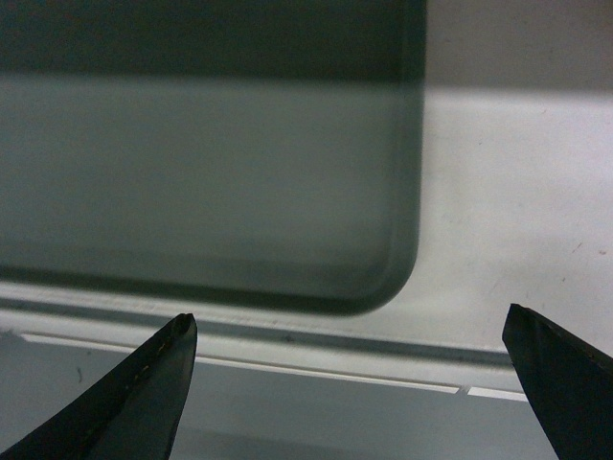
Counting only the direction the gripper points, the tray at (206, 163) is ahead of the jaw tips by 117 mm.
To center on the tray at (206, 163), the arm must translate left.
